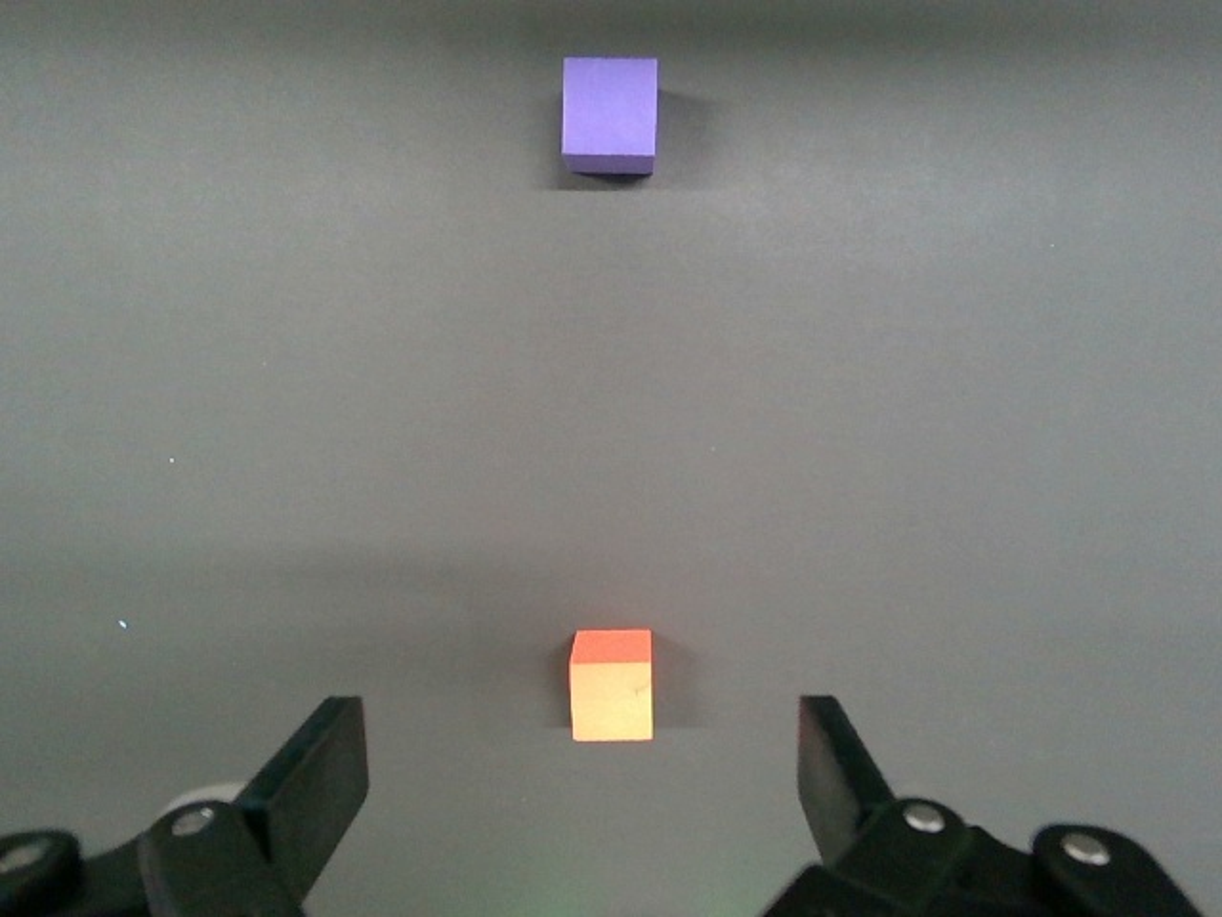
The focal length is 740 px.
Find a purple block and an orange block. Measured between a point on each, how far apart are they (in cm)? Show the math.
Purple block: pixel (608, 138), depth ≈ 48.5 cm
Orange block: pixel (613, 660), depth ≈ 55.7 cm
Difference in the image plane ≈ 36.2 cm
Depth difference = 55.7 − 48.5 = 7.2 cm
Distance = √(difference in the image plane² + depth difference²) = √(36.2² + 7.2²) = 36.9 cm
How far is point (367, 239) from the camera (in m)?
0.56
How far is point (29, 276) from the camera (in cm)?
56.7
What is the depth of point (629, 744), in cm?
61.8
